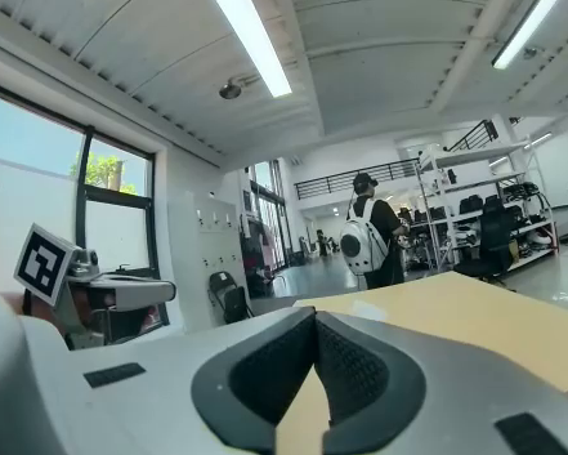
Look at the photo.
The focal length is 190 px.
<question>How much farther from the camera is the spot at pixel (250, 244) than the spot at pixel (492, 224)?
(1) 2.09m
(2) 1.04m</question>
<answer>1</answer>
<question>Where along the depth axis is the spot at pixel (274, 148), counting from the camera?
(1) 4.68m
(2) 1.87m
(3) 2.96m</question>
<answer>3</answer>
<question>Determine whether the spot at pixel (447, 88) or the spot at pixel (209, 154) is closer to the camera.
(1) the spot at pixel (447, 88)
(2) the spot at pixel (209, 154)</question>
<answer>1</answer>
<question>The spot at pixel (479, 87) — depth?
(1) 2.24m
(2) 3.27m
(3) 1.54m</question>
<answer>3</answer>
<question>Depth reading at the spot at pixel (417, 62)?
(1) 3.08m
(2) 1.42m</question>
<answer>2</answer>
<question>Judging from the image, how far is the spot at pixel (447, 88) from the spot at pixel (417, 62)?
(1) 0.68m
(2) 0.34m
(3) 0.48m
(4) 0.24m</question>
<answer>1</answer>
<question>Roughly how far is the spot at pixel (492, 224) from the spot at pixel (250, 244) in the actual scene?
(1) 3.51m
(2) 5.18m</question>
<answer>1</answer>
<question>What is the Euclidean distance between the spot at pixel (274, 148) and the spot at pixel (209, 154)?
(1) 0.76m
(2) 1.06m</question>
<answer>2</answer>
